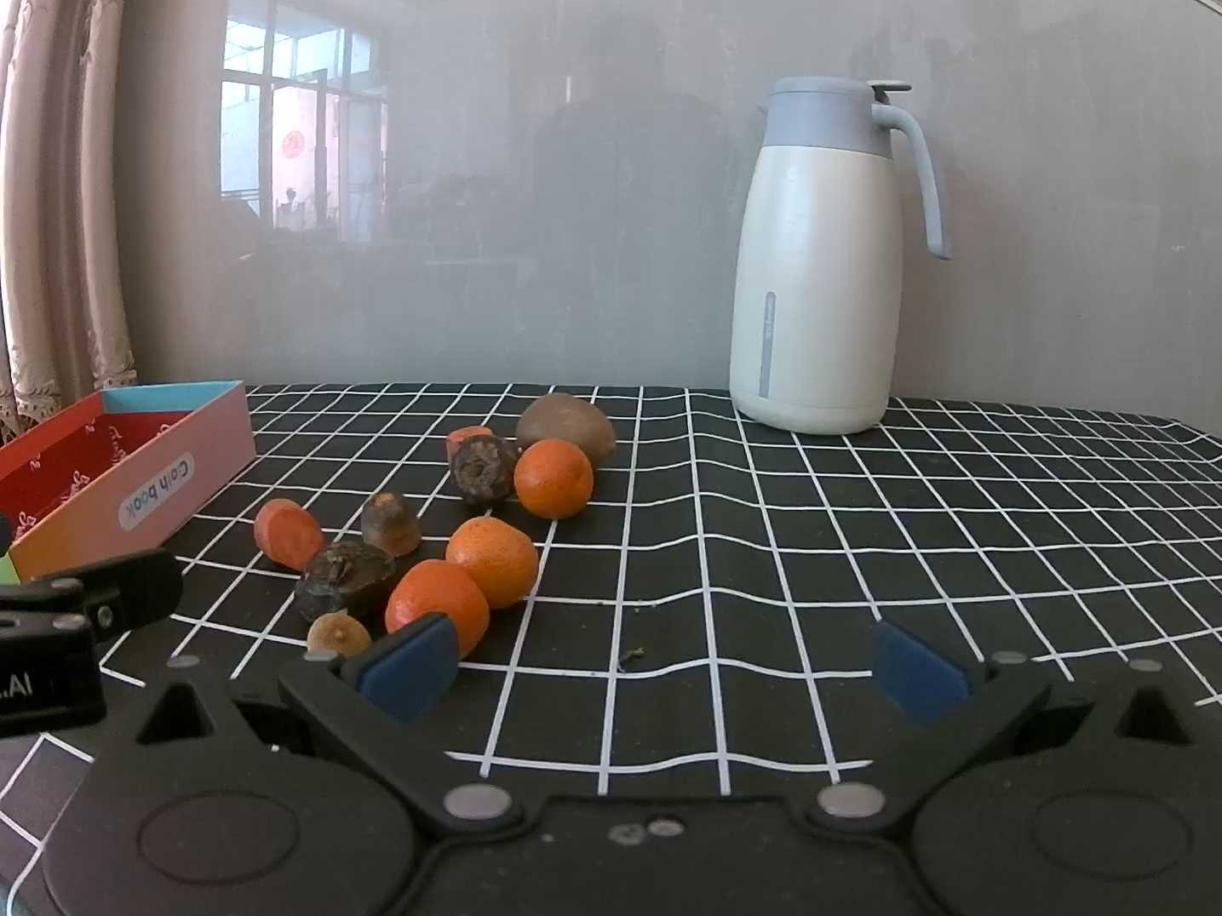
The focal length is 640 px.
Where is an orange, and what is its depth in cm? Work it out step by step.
Location: (490, 551)
Edge pixels: (464, 523), (528, 593)
Size in the image = sqrt((528 - 464)**2 + (593 - 523)**2) = 95 px
Physical size ~ 3.9 cm
Depth = focal length * physical size / size in the image = 640 * 3.9 / 95 = 26.3 cm
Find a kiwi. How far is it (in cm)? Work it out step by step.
Location: (565, 416)
Edge pixels: (521, 416), (615, 436)
Size in the image = sqrt((615 - 521)**2 + (436 - 416)**2) = 96 px
Physical size ~ 6.0 cm
Depth = focal length * physical size / size in the image = 640 * 6.0 / 96 = 40.0 cm
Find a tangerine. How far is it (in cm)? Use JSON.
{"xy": [437, 585], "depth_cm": 22.2}
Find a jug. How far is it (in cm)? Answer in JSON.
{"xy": [820, 247], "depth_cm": 41.0}
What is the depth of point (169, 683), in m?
0.064
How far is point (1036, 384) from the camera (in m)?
0.567
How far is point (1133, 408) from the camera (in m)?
0.571
